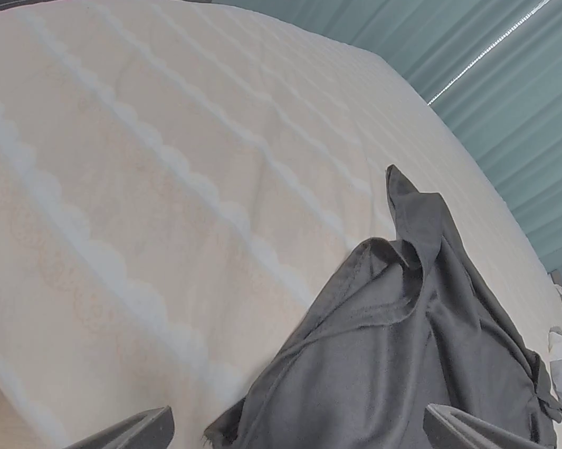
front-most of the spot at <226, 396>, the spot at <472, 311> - the spot at <226, 396>
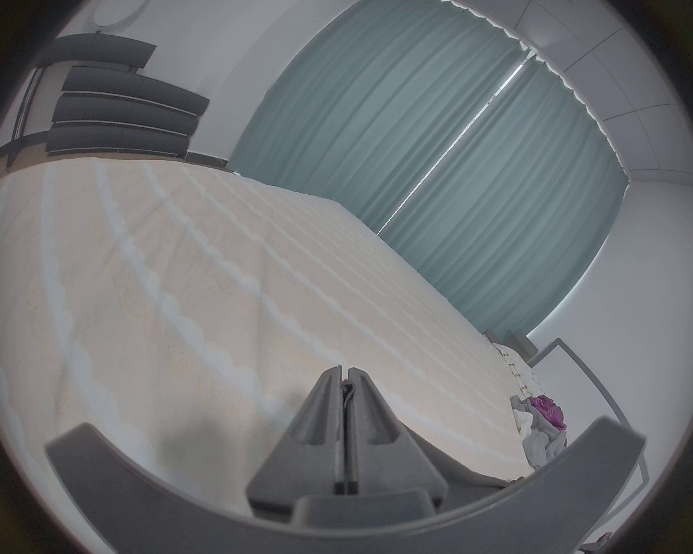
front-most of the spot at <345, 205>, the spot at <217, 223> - the spot at <217, 223>
